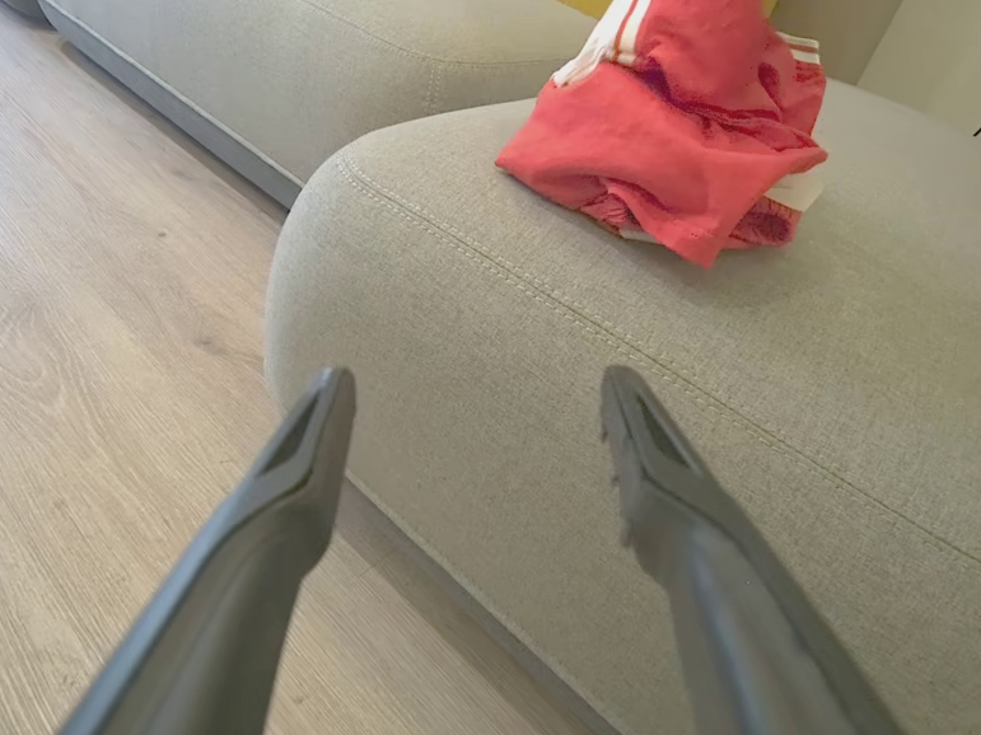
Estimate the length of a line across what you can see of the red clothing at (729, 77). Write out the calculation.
Physical span ≈ 13.9 cm
Edges: (615, 0), (812, 133)
Span in the image = √((812 - 615)² + (133 - 0)²) = 238 px
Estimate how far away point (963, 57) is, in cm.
118.0
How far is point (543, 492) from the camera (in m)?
0.36
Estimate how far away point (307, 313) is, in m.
0.45
